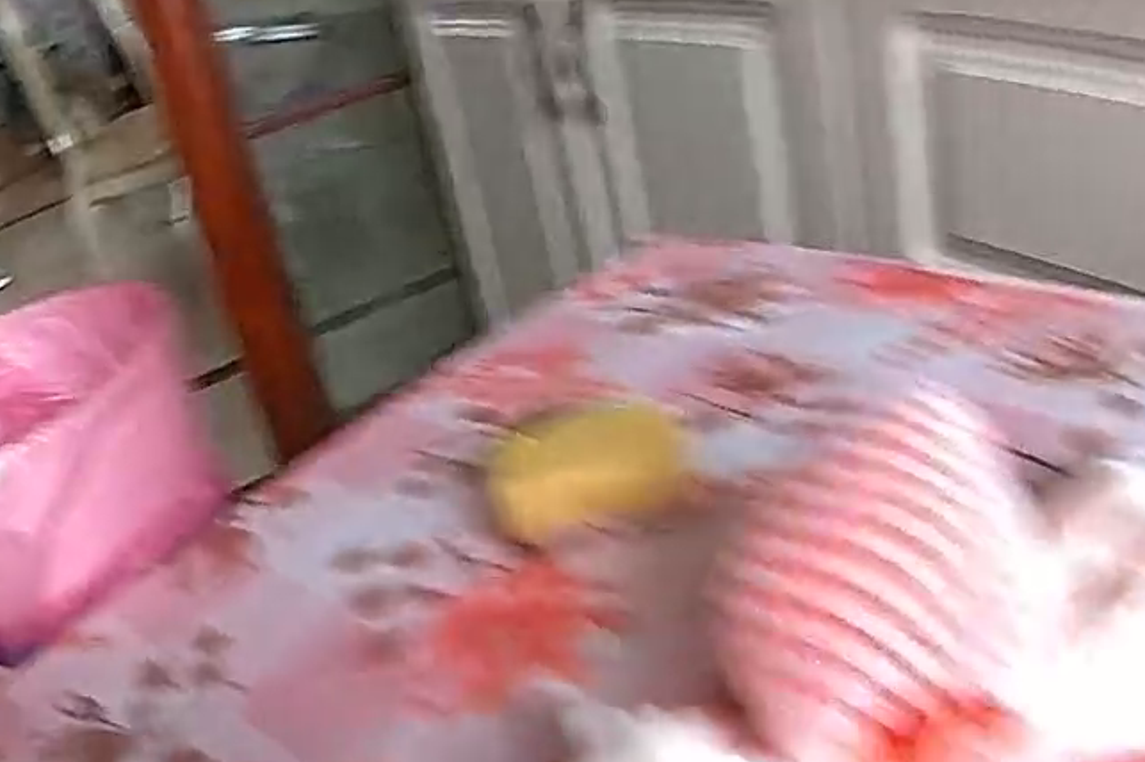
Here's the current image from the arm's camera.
Operator: How long is the yellow sponge at 617,460 in reality? Round it.
Robot: about 7 cm
